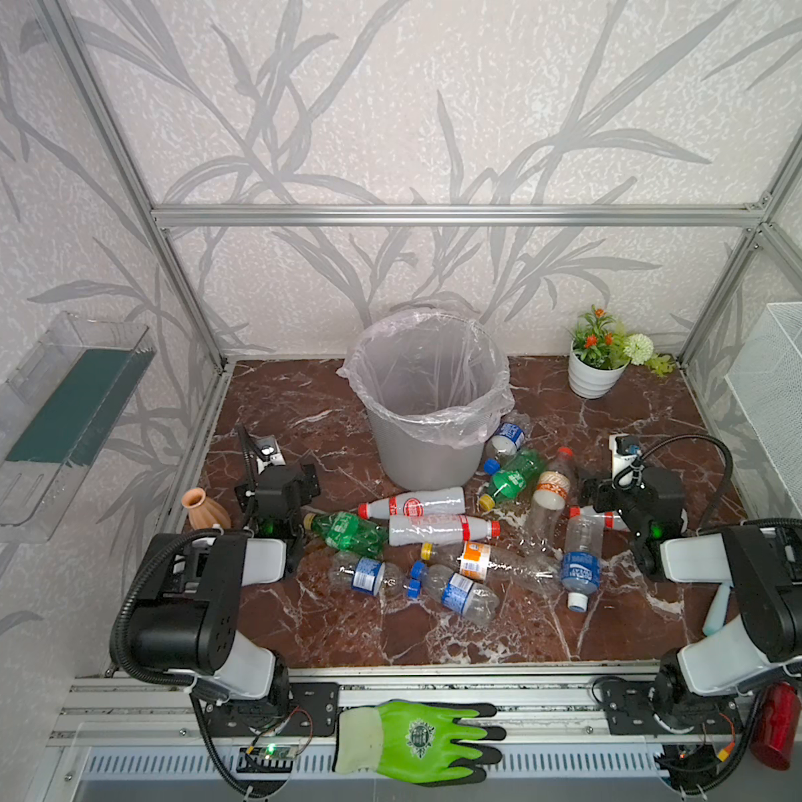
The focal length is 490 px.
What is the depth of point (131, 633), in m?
0.446
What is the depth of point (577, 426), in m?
1.102
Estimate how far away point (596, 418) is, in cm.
112.1
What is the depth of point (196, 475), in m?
1.044
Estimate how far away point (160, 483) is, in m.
1.032
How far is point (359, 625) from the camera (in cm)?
83.5
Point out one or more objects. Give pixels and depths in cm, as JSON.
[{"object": "white bottle red cap", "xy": [451, 500], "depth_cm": 91.7}, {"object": "clear bottle red cap", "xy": [552, 491], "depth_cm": 93.0}, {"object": "potted plant white pot", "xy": [587, 381], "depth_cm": 109.4}, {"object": "grey mesh waste bin", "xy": [411, 461], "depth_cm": 90.4}, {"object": "green work glove", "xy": [401, 740], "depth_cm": 71.4}]
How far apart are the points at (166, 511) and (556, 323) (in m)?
0.968
